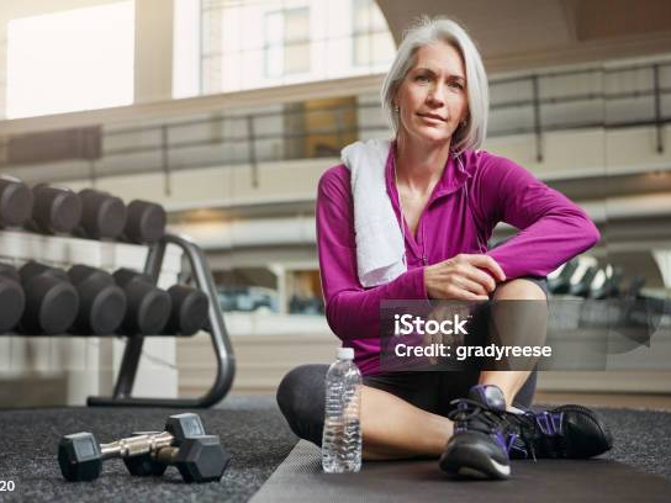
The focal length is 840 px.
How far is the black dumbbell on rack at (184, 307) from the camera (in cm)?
322.5
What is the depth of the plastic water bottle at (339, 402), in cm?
149.6
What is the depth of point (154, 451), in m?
1.436
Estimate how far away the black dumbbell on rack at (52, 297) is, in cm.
277.9
